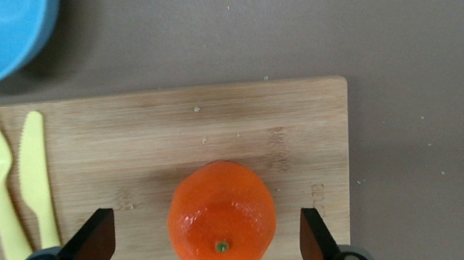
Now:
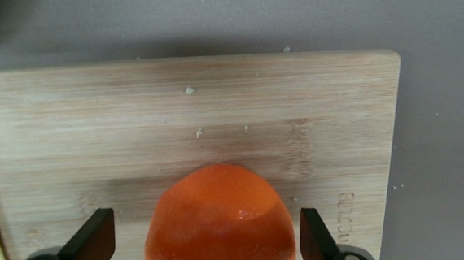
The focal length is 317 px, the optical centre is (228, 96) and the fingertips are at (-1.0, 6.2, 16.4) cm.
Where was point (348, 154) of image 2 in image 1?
[315, 153]
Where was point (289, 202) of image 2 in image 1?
[274, 193]
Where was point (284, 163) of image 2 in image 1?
[268, 162]
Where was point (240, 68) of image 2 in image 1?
[232, 92]
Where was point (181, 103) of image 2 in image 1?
[191, 118]
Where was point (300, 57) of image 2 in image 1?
[274, 82]
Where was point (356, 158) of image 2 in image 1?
[321, 156]
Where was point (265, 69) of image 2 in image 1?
[250, 92]
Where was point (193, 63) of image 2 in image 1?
[198, 90]
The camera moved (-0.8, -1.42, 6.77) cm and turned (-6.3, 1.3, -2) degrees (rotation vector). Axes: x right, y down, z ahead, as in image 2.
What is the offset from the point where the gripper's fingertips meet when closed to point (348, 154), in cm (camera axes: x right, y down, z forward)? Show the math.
Match in image 1: (315, 153)
Lens distortion: small
Without the rotation = (315, 153) rotated by (6.3, -1.3, 2) degrees = (305, 120)
Disparity in x = 305 - 348 = -43 px
Pixels from centre = 305 - 228 = 77 px
Depth = (focal length * move right - pixels from centre * move ahead) / disparity = (317 * (-0.8) - 77 * 6.77) / (-43) = (-253.6 - 521.29) / (-43) = -774.89 / (-43) = 18.0 cm
Right of the camera = (x - centre x) * depth / focal length = (348 - 228) * 18.0 / 317 = 6.8 cm
Down from the camera = (y - centre y) * depth / focal length = (154 - 96) * 18.0 / 317 = 3.3 cm
From the fingertips = (right, down, depth) - fingertips = (6.8, 3.3, 18.0) - (-1.0, 6.2, 16.4) = (7.8, -2.9, 1.6) cm
Is that point where the fingertips would close? no
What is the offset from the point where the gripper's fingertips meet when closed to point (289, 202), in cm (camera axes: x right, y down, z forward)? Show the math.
Match in image 1: (274, 193)
Lens distortion: small
Without the rotation = (274, 193) rotated by (6.3, -1.3, 2) degrees = (263, 157)
Disparity in y = 157 - 202 = -45 px
Pixels from centre = 157 - 96 = 61 px
Depth = (focal length * move down - pixels from centre * move ahead) / disparity = (317 * (-1.42) - 61 * 6.77) / (-45) = (-450.14 - 412.97) / (-45) = -863.11 / (-45) = 19.2 cm
Right of the camera = (x - centre x) * depth / focal length = (289 - 228) * 19.2 / 317 = 3.7 cm
Down from the camera = (y - centre y) * depth / focal length = (202 - 96) * 19.2 / 317 = 6.4 cm
From the fingertips = (right, down, depth) - fingertips = (3.7, 6.4, 19.2) - (-1.0, 6.2, 16.4) = (4.7, 0.2, 2.8) cm
Is that point where the fingertips would close? no
